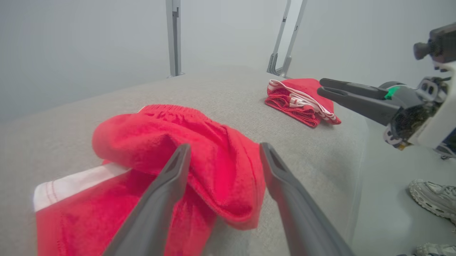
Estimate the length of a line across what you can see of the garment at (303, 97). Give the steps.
Actual size ≈ 14.7 cm
Opposite edges: (269, 81), (334, 113)
Size in the image = √((334 - 269)² + (113 - 81)²) = 72 px
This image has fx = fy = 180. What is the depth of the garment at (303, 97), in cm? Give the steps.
Distance from the camera = focal length × actual size / size in the image = 180 × 14.7 / 72 = 36.8 cm
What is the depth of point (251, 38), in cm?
112.0
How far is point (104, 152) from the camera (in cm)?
14.1
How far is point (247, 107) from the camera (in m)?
0.355
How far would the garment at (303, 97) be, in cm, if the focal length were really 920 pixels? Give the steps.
Distance from the camera = focal length × actual size / size in the image = 920 × 14.7 / 72 = 187.8 cm
